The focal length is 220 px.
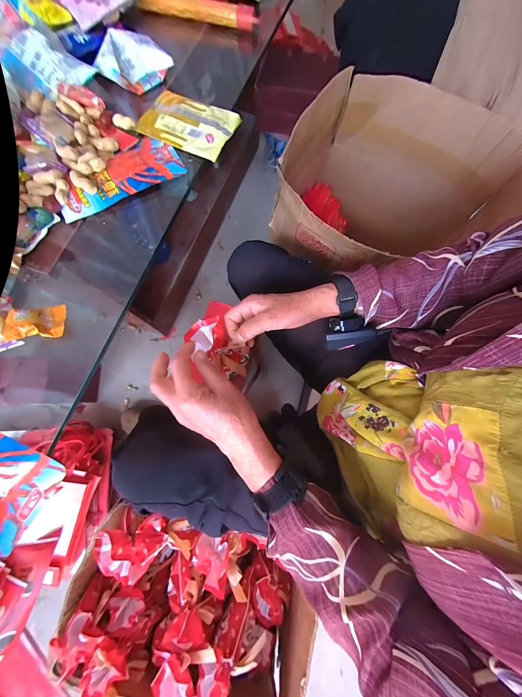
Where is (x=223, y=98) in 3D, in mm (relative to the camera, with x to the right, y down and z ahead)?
(-92, -614, 553)

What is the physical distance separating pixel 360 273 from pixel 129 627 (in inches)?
27.99

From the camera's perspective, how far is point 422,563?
18.0 centimetres

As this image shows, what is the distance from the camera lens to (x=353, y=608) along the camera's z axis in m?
0.183

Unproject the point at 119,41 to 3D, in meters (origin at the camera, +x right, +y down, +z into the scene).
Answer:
(-0.217, -0.470, 0.345)

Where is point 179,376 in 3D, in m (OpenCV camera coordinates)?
(-0.087, 0.030, 0.239)

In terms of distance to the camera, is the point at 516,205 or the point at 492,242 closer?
the point at 492,242

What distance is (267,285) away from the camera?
415 mm

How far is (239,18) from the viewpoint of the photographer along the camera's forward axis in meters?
0.399

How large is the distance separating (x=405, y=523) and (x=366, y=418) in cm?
11.2

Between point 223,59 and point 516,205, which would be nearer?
point 223,59

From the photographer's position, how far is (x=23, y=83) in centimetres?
35.1

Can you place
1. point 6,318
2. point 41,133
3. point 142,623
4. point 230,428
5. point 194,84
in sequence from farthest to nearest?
point 194,84 > point 142,623 > point 41,133 > point 6,318 > point 230,428

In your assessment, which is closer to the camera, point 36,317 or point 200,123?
point 36,317

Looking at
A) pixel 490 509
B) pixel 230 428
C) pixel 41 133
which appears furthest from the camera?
pixel 41 133

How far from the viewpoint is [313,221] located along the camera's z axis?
432 mm

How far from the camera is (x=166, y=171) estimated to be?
350mm

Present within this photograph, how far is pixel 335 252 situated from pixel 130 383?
71.6 centimetres

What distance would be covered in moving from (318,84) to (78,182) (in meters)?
0.848

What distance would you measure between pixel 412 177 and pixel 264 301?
67.5 cm

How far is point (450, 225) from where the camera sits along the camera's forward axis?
620 mm

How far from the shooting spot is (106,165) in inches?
13.14

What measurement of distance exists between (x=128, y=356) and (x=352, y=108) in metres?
0.907
